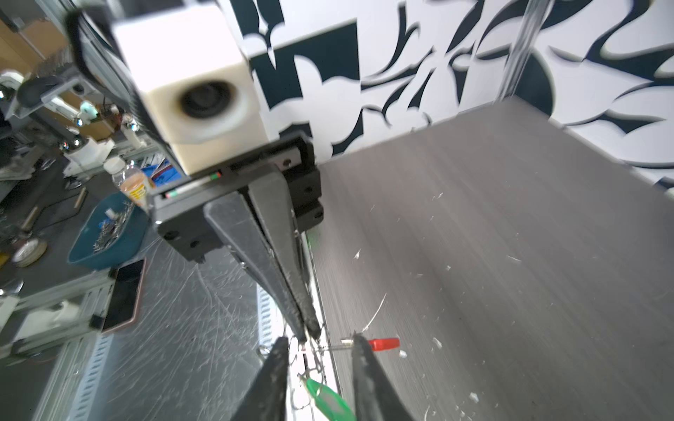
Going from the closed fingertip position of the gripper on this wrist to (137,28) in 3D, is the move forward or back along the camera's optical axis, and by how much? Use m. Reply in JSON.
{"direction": "back", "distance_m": 0.032}

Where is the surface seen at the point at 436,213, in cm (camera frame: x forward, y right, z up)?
(53.6, 26.2, -0.2)

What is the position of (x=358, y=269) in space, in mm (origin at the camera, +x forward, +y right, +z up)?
(495, 77, -112)

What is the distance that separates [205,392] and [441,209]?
58.0 cm

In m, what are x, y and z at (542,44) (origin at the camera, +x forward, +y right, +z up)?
(0.638, 0.597, 0.428)

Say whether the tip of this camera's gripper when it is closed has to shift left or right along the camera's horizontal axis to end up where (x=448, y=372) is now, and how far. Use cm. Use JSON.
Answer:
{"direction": "right", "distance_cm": 19.8}

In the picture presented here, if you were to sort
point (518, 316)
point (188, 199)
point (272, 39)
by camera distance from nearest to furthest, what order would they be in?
point (188, 199), point (518, 316), point (272, 39)

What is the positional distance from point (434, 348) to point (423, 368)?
0.037m

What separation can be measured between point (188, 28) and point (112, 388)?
2.108ft

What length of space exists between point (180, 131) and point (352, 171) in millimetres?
613

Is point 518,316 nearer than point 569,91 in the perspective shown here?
Yes

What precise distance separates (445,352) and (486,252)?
20.3 centimetres

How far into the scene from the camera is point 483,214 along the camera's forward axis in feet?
1.677

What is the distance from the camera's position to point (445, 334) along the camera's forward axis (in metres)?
0.396

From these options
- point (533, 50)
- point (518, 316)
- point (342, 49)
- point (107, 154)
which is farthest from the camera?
point (107, 154)

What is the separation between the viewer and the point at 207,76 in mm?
71

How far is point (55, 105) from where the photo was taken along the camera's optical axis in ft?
2.737

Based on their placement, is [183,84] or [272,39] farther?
[272,39]

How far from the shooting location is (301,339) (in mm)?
108

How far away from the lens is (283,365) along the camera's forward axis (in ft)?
0.254

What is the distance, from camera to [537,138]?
60.8cm

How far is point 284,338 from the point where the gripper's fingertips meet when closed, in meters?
0.015

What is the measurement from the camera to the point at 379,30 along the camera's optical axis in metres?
0.582

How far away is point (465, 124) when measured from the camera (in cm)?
69.5

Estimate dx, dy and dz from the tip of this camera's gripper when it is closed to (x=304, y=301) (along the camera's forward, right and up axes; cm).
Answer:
(1.9, -0.7, 1.1)
